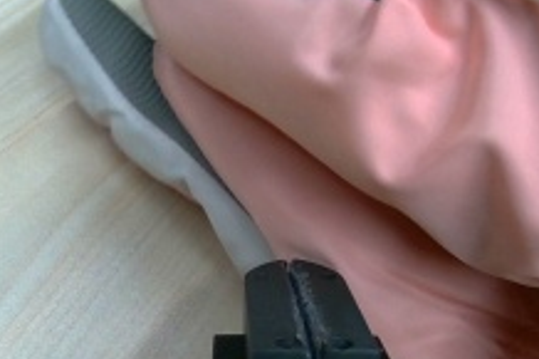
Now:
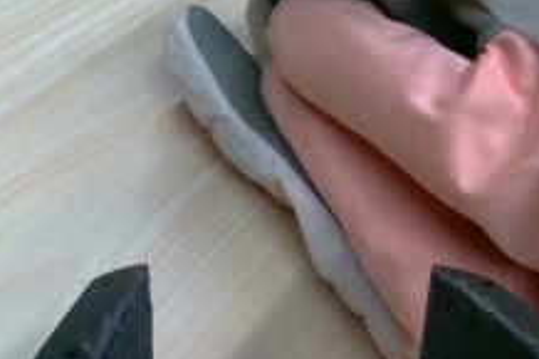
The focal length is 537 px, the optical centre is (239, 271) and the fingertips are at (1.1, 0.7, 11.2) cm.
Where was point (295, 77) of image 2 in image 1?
[178, 52]
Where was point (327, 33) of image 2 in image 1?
out of view
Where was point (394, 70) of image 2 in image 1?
[277, 25]
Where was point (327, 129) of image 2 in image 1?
[233, 115]
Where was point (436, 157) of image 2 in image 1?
[343, 137]
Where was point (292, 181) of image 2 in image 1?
[201, 181]
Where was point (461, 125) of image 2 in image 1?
[366, 89]
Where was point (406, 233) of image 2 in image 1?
[344, 233]
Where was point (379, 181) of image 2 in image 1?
[303, 175]
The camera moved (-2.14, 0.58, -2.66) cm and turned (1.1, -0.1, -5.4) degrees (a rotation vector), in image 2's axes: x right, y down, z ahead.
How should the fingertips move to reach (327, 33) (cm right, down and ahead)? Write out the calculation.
In image 1: out of view, so can't triangulate
Depth ≈ 14.0 cm
Right of the camera = (x - centre x) × depth / focal length = (327 - 239) × 14.0 / 537 = 2.3 cm
Down from the camera = (y - centre y) × depth / focal length = (33 - 271) × 14.0 / 537 = -6.2 cm
From the fingertips = (right, down, depth) - fingertips = (2.3, -6.2, 14.0) - (1.1, 0.7, 11.2) = (1.2, -6.9, 2.8) cm
Between the fingers? no
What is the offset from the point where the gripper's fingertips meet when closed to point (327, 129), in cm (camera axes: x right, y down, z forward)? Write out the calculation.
In image 1: (233, 115)
Lens distortion: small
With the camera's turn undone = (233, 115) rotated by (-1.1, 0.1, 5.4) degrees = (248, 126)
Shift in x = 248 - 327 = -79 px
Pixels from centre = 248 - 239 = 9 px
Depth = (focal length × move right - pixels from centre × move ahead) / shift = (537 × (-2.14) - 9 × (-2.66)) / (-79) = (-1149.18 - (-23.94)) / (-79) = -1125.24 / (-79) = 14.2 cm
Right of the camera = (x - centre x) × depth / focal length = (327 - 239) × 14.2 / 537 = 2.3 cm
Down from the camera = (y - centre y) × depth / focal length = (129 - 271) × 14.2 / 537 = -3.8 cm
From the fingertips = (right, down, depth) - fingertips = (2.3, -3.8, 14.2) - (1.1, 0.7, 11.2) = (1.2, -4.5, 3.0) cm
Between the fingers? no
